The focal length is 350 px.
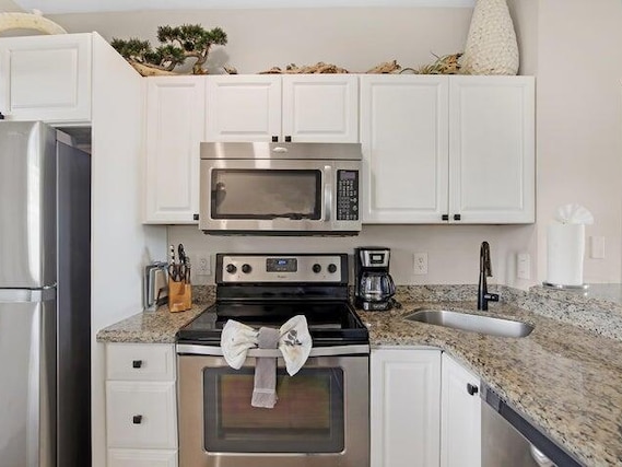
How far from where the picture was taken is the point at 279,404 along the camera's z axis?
147cm

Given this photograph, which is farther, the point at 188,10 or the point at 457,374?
the point at 188,10

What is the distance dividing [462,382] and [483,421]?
0.54ft

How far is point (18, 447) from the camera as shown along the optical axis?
4.46ft

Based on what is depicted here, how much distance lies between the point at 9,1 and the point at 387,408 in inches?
117

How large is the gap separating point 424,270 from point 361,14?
1.64 metres

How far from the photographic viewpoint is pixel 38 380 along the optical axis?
136 cm

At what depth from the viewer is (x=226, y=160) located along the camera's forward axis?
1.78 m

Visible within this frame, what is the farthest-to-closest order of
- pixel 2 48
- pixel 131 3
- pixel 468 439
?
pixel 131 3
pixel 2 48
pixel 468 439

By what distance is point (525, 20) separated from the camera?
1961 millimetres

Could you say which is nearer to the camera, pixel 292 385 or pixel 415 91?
pixel 292 385

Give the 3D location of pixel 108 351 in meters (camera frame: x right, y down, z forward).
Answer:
(-0.87, 0.51, 1.49)

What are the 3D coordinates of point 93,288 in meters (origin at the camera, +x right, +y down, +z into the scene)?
(-0.93, 0.23, 1.48)

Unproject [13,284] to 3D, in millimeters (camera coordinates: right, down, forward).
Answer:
(-1166, 201, 1344)

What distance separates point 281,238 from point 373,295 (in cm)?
66

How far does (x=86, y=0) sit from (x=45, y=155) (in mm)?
1344

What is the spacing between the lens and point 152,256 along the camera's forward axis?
2006 mm

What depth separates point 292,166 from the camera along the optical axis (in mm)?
1795

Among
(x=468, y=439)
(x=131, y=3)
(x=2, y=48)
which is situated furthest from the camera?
(x=131, y=3)

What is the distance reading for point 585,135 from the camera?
6.10 feet

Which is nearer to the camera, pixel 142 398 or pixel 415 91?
pixel 142 398

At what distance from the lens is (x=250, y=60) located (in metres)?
2.21

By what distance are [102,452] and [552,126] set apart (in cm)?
263
